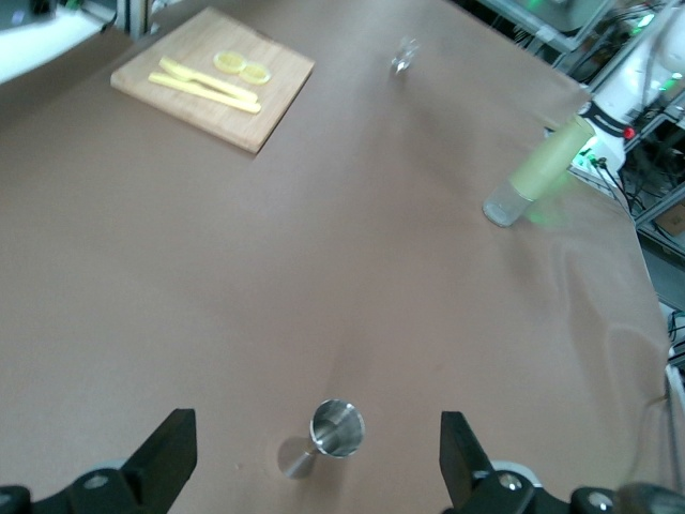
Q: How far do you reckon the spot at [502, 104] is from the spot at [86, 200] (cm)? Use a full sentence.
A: The spot at [502, 104] and the spot at [86, 200] sit about 110.4cm from each other.
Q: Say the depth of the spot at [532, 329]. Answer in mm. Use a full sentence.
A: Along the camera's viewing axis, the spot at [532, 329] is 691mm out.
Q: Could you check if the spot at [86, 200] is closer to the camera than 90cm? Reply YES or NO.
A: YES
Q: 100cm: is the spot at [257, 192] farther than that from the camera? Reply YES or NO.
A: NO
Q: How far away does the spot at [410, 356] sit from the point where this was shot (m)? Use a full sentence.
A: The range from the camera to the spot at [410, 356] is 0.561m.
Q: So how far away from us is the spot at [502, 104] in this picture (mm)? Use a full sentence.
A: Measured from the camera, the spot at [502, 104] is 1195mm away.
